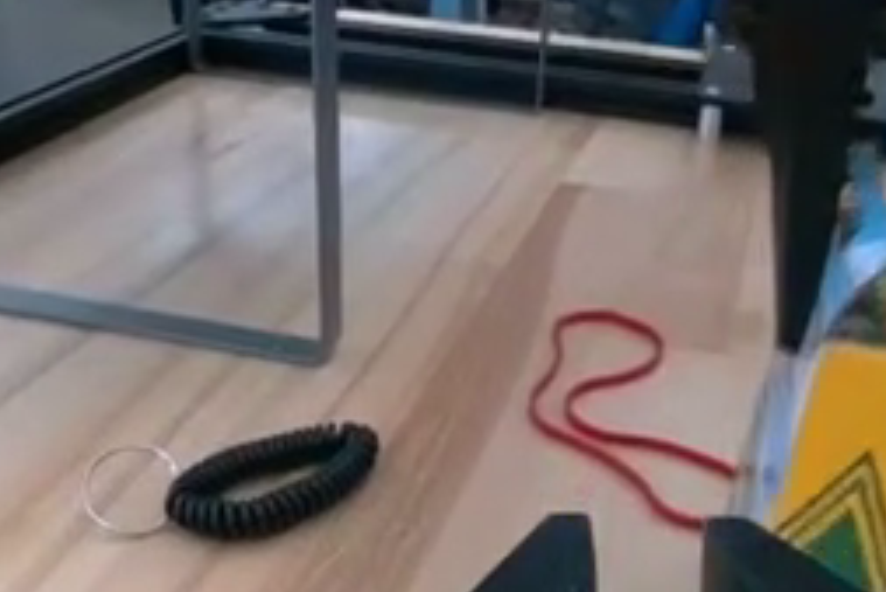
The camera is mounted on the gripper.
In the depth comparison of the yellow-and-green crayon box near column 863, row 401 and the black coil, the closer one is the yellow-and-green crayon box.
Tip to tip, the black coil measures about 6 cm.
